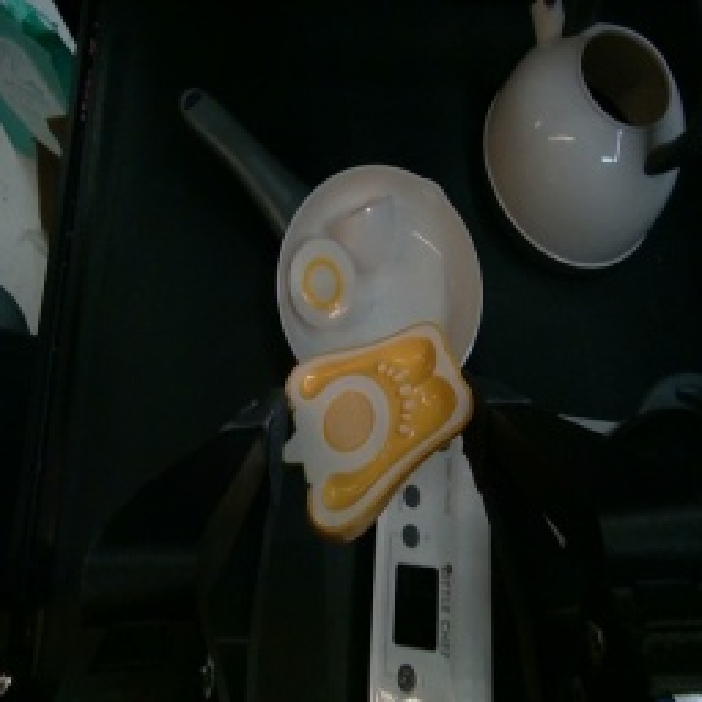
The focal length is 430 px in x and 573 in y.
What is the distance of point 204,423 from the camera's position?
243 millimetres

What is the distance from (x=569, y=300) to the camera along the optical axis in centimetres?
27.3

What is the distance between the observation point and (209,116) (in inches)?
10.54

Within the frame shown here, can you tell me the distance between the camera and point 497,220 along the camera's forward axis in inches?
11.14

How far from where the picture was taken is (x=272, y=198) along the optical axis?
25.6 centimetres

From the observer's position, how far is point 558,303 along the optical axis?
0.272m

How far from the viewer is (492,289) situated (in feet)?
0.891
